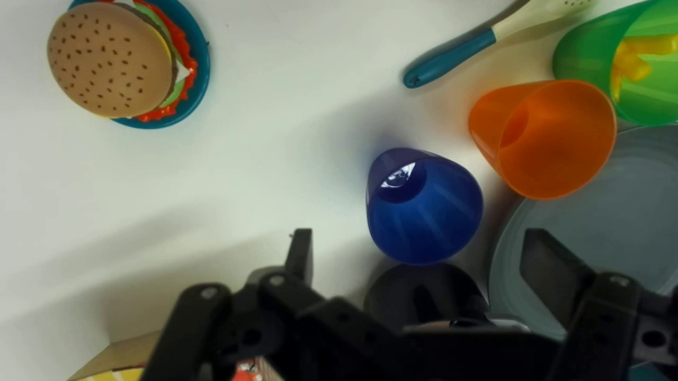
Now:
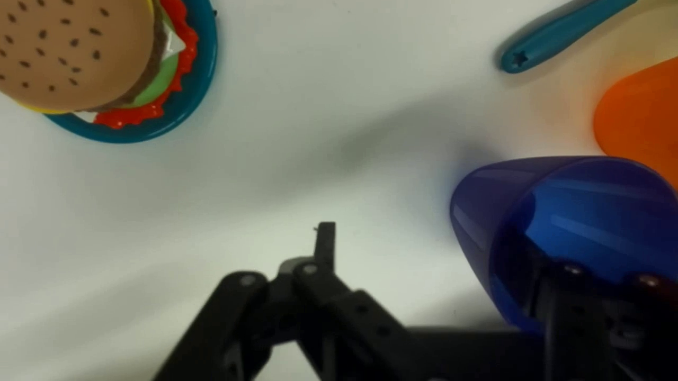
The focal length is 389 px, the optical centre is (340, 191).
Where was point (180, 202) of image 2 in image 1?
[185, 166]
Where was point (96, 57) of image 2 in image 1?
[141, 91]
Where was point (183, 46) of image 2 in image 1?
[188, 73]
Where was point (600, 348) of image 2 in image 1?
on the gripper
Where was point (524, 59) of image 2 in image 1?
[417, 80]
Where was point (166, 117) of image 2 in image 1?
[177, 113]
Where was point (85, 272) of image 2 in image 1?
[121, 211]
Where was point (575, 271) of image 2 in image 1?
on the gripper
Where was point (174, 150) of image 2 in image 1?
[180, 132]
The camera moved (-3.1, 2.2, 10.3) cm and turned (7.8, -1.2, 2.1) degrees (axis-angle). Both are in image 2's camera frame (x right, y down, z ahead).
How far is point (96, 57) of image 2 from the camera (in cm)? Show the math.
In image 1: (141, 91)
Lens distortion: small
With the camera's turn undone = (141, 91) rotated by (-7.8, 1.2, -2.1) degrees = (153, 153)
Disparity in y = 153 - 57 = 96 px
Pixels from centre = 153 - 191 = -38 px
Depth = (focal length × move down - pixels from centre × move ahead) / disparity = (389 × 2.2 - (-38) × 10.3) / 96 = (855.8 - (-391.4)) / 96 = 1247.2 / 96 = 13.0 cm
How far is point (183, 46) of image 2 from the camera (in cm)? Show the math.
In image 1: (188, 73)
Lens distortion: small
With the camera's turn undone = (188, 73) rotated by (-7.8, 1.2, -2.1) degrees = (199, 135)
Disparity in y = 135 - 46 = 89 px
Pixels from centre = 135 - 191 = -56 px
Depth = (focal length × move down - pixels from centre × move ahead) / disparity = (389 × 2.2 - (-56) × 10.3) / 89 = (855.8 - (-576.8)) / 89 = 1432.6 / 89 = 16.1 cm
